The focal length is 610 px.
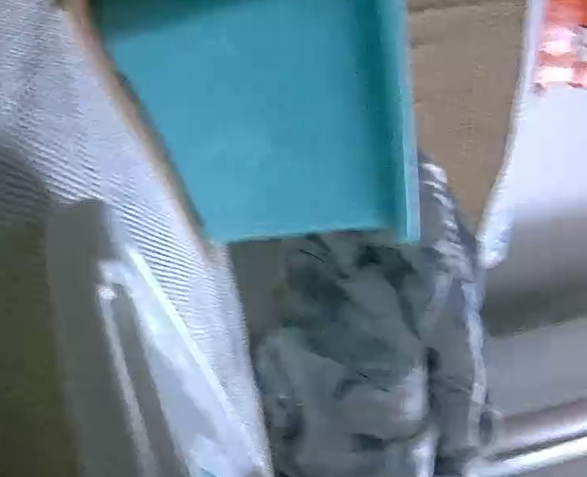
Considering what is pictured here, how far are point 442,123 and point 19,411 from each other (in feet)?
2.482

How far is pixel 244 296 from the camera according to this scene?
541 mm

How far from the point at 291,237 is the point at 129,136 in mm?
346

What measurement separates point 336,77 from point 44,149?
6.51 inches

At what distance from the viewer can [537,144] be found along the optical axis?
1118 millimetres

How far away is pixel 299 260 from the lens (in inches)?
25.12

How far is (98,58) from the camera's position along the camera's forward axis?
0.904ft

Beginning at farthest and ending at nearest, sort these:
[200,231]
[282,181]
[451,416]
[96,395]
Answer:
[451,416] > [200,231] > [282,181] > [96,395]

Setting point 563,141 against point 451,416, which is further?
point 563,141

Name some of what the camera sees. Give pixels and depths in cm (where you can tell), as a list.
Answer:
- translucent white bin [153, 460]
- teal bin [266, 78]: 30.8 cm

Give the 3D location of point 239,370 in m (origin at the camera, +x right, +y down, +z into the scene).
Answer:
(-0.040, 0.098, 0.445)

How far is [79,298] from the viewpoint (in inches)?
5.63

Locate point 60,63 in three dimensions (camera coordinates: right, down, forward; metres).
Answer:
(-0.090, -0.074, 0.227)

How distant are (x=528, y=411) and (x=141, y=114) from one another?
4.138 ft

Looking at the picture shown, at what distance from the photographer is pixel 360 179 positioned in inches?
14.95

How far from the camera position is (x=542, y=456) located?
54.71 inches

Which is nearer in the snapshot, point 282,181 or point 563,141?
point 282,181

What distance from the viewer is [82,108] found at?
0.240 m
